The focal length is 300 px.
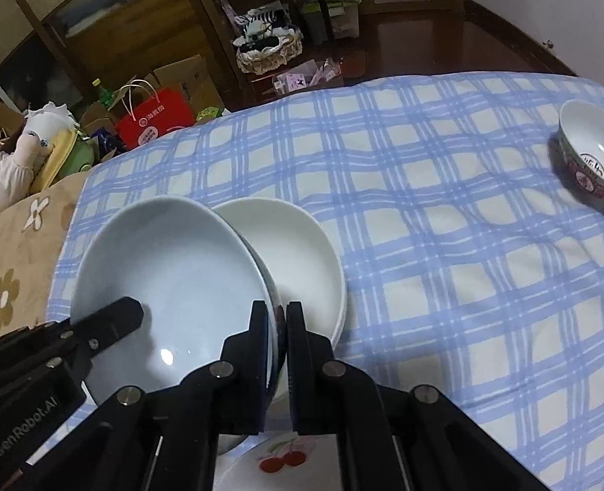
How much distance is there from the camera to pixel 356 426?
59 millimetres

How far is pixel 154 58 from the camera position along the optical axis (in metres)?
1.014

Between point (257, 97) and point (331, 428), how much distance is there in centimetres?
119.7

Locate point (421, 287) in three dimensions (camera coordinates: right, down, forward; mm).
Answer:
(84, 29, 196)

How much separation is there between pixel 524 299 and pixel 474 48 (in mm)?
1601

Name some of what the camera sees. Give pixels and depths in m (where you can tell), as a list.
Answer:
- red bag (152, 118): 0.773 m
- cherry-printed plate (272, 490): 0.146 m
- small red-patterned bowl (600, 156)

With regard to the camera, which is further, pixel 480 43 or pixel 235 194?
pixel 480 43

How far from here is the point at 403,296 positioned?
0.648ft

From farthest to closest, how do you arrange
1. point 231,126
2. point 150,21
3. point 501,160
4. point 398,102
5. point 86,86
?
point 86,86
point 150,21
point 231,126
point 398,102
point 501,160

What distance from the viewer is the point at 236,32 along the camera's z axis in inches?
39.70

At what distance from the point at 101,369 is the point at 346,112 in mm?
320

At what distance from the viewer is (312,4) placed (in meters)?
1.054

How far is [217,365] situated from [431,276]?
164mm

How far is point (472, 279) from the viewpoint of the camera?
18.6cm

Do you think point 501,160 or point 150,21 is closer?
point 501,160

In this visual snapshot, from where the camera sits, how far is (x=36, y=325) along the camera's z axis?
267 mm

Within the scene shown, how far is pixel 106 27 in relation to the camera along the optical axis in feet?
2.730

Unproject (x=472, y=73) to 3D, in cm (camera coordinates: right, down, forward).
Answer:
(22.5, -21.3, 29.1)
